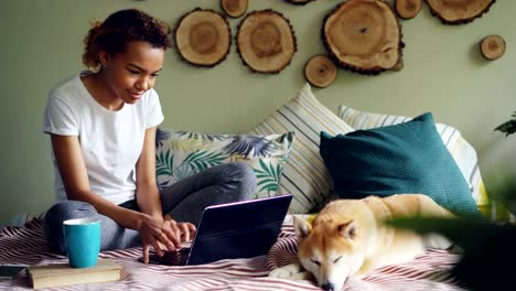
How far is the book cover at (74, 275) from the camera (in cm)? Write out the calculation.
Edge pixels: (28, 277), (122, 268)
True size ≈ 19.7 cm
Size in the image = √((122 - 28)² + (277 - 268)²) = 94 px
Focal length ≈ 620 px
Depth = focal length · true size / size in the image = 620 · 19.7 / 94 = 129.9 cm
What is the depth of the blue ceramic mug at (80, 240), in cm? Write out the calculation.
Edge pixels: (82, 218), (82, 268)
True size ≈ 10.4 cm
Size in the image = 268 - 218 = 50 px
Depth = focal length · true size / size in the image = 620 · 10.4 / 50 = 129.0 cm
